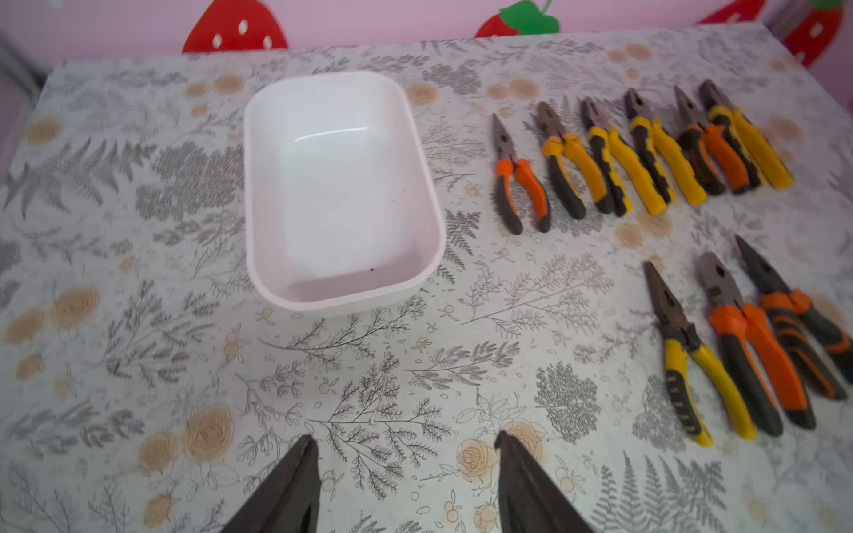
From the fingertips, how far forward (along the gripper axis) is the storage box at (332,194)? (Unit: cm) 27.4 cm
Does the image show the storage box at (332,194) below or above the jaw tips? above
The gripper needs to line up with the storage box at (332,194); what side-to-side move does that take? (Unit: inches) 3.7 in to the left
